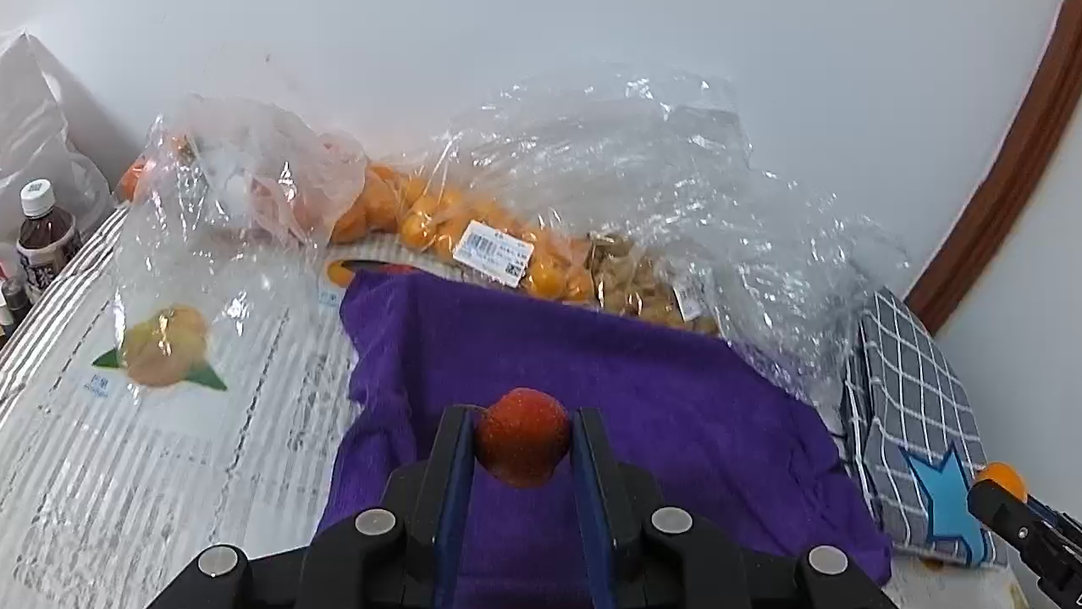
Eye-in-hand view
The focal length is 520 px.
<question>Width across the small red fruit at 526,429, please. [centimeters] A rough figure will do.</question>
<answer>2 centimeters</answer>
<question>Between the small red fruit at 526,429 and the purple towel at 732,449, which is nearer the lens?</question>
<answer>the small red fruit</answer>
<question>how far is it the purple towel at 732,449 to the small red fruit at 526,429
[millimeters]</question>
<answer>294 millimeters</answer>
